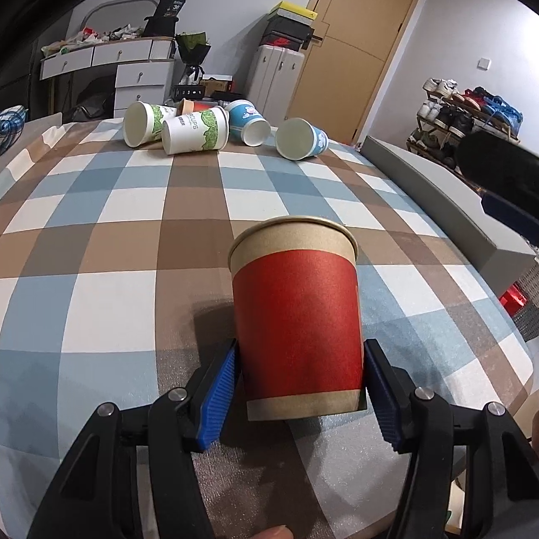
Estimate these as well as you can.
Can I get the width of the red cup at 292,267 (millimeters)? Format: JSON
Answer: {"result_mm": 54}
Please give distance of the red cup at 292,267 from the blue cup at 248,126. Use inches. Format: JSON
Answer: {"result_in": 14.0}
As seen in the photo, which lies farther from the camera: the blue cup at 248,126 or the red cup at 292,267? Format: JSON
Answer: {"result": "blue cup"}
